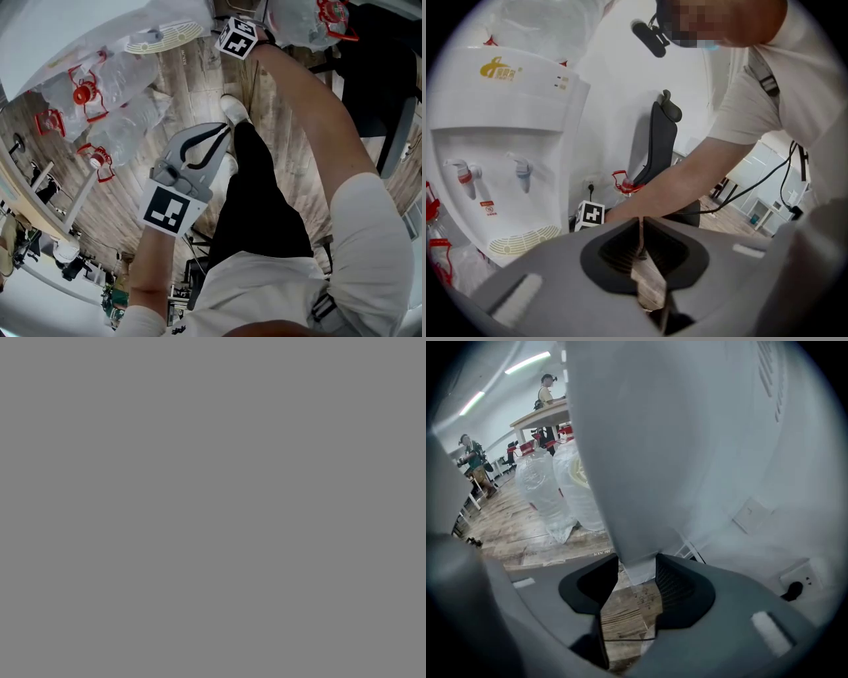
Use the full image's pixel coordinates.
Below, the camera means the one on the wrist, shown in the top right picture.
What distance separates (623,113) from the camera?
0.550m

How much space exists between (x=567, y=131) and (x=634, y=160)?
0.711 m

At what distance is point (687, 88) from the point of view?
914 mm

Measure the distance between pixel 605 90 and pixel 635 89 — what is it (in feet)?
0.660

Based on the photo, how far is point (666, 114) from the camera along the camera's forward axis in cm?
69.7

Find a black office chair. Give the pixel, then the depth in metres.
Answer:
(661, 138), 0.704 metres

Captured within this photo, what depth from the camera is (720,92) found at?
2.184 m

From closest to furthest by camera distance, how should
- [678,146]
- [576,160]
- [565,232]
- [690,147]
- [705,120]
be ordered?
[565,232] < [576,160] < [690,147] < [678,146] < [705,120]

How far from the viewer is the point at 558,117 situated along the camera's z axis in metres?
0.128

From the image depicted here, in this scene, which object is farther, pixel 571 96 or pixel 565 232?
pixel 565 232

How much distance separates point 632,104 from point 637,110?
5.1 cm

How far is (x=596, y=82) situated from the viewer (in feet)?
1.165

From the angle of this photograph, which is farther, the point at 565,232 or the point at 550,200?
the point at 565,232

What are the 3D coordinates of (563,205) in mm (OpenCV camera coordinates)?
(-192, 95, 226)

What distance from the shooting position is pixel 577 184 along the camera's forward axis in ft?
1.798

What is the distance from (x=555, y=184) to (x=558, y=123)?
138 millimetres

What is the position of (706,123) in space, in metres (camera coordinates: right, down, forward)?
(2.158, -1.423, 2.633)

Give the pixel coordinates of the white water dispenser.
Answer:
[508, 124]

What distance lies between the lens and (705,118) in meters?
2.233
